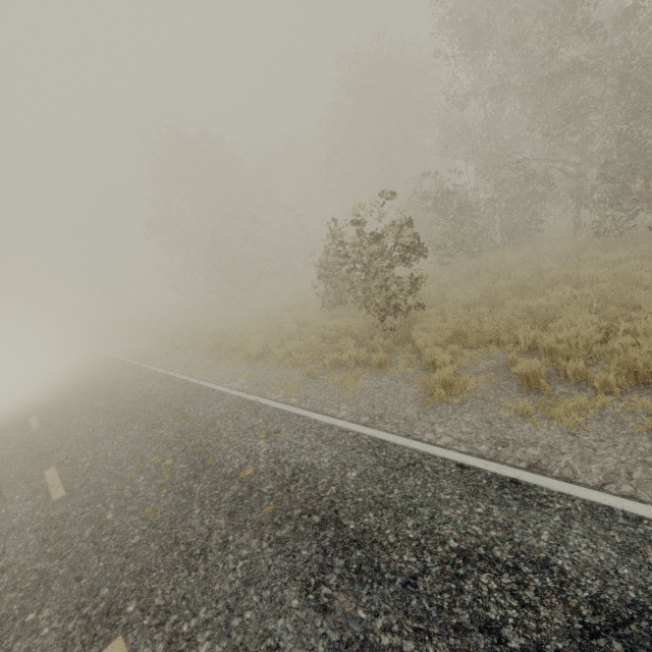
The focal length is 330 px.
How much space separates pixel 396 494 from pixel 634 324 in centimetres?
610

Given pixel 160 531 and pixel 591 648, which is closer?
pixel 591 648

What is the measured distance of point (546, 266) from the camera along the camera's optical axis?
36.8 feet

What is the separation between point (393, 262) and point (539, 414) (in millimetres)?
4626

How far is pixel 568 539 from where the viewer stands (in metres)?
2.86

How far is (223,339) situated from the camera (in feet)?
40.1

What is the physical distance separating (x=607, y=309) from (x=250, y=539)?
7885 mm

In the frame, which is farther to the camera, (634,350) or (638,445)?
(634,350)

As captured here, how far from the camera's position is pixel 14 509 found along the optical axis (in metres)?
5.38

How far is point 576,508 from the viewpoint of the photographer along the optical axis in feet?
10.3

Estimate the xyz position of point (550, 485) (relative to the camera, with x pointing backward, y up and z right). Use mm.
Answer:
(-3451, -1688, 2378)

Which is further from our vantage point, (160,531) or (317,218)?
(317,218)

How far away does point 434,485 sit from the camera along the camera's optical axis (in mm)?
3789

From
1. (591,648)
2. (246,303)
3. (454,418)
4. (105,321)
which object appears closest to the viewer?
(591,648)

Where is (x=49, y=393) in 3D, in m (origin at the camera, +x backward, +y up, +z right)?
(-12.24, -2.54, -10.39)

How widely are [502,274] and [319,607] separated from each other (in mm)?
12243

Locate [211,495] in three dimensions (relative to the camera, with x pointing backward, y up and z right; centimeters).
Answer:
(-450, -234, -158)

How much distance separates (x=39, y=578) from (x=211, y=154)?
1177 inches

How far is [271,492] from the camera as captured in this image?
4285 millimetres

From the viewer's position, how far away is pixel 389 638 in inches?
96.7

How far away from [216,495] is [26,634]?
6.72 feet

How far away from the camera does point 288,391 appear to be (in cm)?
768

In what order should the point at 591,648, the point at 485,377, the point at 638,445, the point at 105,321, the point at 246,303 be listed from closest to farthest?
the point at 591,648 → the point at 638,445 → the point at 485,377 → the point at 246,303 → the point at 105,321
